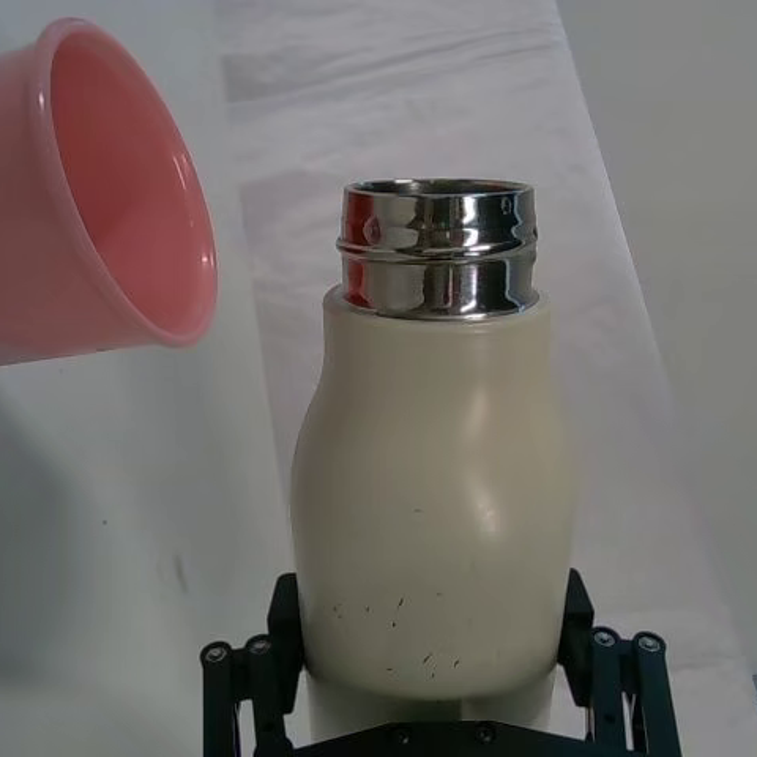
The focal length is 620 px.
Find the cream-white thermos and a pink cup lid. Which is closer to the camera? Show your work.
Cream-white thermos: at (432, 508), depth ≈ 12.4 cm
Pink cup lid: at (52, 205), depth ≈ 10.1 cm
Comparison: 10.1 < 12.4
Closer: pink cup lid
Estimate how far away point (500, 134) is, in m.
0.56
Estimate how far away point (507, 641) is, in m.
0.14
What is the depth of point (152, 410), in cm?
28.6
